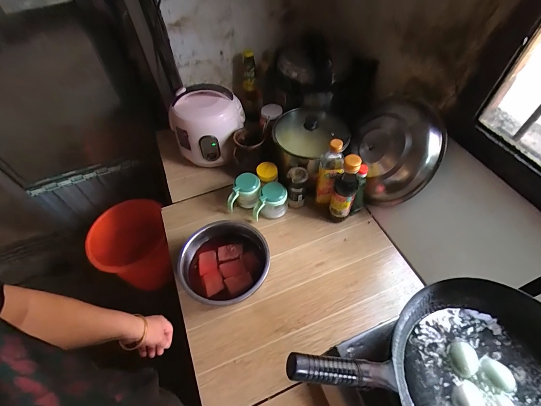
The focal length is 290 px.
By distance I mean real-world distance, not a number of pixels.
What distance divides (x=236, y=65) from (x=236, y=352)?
0.826 meters

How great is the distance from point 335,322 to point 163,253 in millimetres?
739

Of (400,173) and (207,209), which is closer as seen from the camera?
(400,173)

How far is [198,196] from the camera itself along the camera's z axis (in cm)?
92.0

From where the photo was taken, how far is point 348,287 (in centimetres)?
74.1

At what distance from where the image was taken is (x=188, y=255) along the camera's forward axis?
0.726 m

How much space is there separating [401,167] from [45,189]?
4.581ft

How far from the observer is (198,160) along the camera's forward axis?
3.074 ft

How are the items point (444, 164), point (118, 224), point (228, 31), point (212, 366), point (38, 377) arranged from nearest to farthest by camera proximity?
point (38, 377) < point (212, 366) < point (444, 164) < point (228, 31) < point (118, 224)

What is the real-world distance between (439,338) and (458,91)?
531mm

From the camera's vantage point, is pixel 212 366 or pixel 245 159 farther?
pixel 245 159

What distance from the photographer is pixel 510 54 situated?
53.9 cm

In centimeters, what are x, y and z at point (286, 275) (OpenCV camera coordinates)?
(4.2, 19.3, 76.5)

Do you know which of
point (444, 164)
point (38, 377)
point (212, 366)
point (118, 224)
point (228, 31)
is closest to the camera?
point (38, 377)

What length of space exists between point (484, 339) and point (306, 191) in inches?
22.06

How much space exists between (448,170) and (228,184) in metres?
0.625

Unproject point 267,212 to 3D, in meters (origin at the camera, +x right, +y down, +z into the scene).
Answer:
(-0.008, 0.029, 0.837)

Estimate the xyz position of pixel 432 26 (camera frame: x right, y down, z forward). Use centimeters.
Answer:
(37.4, -40.8, 66.4)

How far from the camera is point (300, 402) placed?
1.953ft

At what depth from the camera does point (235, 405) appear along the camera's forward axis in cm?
59.3

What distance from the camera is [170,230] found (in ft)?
2.755

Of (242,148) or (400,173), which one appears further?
(242,148)

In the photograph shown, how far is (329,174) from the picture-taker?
0.764 meters
